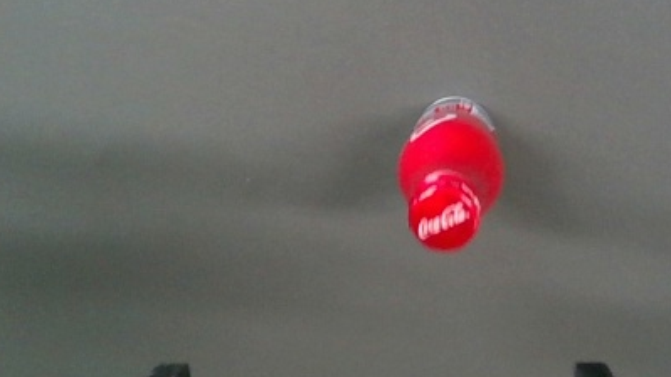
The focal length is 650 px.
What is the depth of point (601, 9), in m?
0.407
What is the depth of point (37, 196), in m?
0.450
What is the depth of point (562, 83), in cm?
41.6
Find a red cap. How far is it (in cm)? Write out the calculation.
Position in the image: (444, 206)
Edges: (418, 186), (469, 237)
Apparent span = sqrt((469 - 418)^2 + (237 - 186)^2) = 72 px
Physical span: about 2.8 cm
Distance from the camera = focal length * physical span / apparent span = 650 * 2.8 / 72 = 25.3 cm
